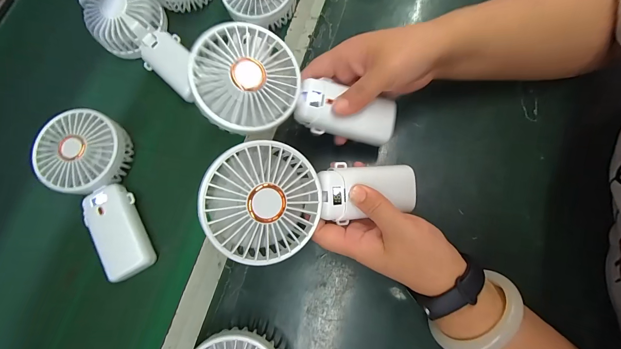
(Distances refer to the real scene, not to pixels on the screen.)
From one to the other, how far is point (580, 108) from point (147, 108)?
0.49m

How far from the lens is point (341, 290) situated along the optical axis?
28.9 cm

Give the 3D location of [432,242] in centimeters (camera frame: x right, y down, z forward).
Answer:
(9.2, 5.2, 22.6)

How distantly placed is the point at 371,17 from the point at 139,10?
0.904 feet

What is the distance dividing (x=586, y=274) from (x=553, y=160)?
11.2cm

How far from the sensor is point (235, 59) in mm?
234

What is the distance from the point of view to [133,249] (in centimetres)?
29.3

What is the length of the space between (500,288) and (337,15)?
0.34 meters

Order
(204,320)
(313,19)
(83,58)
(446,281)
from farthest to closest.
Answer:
(83,58) → (313,19) → (204,320) → (446,281)

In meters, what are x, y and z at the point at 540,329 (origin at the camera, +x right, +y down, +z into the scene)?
(0.179, 0.121, 0.232)

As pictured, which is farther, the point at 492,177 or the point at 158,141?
the point at 158,141

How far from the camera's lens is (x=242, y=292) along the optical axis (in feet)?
0.94

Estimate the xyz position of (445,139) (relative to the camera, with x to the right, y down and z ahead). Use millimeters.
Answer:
(148, -39, 326)

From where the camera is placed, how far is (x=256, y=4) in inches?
13.94

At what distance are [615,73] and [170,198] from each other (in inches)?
19.53

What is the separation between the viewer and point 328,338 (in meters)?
0.28

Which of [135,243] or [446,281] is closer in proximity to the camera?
[446,281]

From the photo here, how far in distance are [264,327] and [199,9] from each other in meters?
0.40

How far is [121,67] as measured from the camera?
1.263ft

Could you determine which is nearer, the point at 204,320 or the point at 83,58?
the point at 204,320

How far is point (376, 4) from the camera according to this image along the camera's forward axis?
0.37 metres

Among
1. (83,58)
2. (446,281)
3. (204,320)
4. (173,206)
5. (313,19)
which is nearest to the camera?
(446,281)

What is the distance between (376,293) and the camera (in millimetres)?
289
